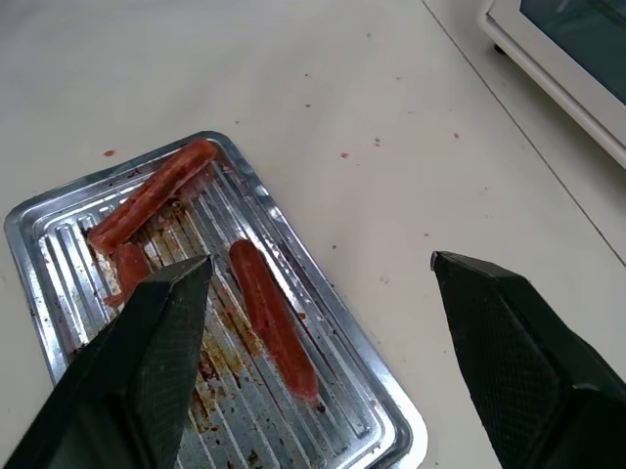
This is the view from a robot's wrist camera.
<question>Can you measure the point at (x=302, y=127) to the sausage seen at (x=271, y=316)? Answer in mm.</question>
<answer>143 mm.</answer>
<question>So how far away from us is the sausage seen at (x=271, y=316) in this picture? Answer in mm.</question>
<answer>191 mm.</answer>
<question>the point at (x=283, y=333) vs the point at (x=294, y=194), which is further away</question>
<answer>The point at (x=294, y=194).</answer>
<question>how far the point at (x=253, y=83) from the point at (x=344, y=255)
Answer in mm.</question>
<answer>151 mm.</answer>
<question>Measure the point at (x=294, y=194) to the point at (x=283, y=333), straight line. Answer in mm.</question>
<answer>95 mm.</answer>
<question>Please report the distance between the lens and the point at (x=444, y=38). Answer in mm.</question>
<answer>339 mm.</answer>
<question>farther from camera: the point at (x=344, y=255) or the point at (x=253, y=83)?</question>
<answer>The point at (x=253, y=83).</answer>
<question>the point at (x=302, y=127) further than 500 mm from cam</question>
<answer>Nope.</answer>
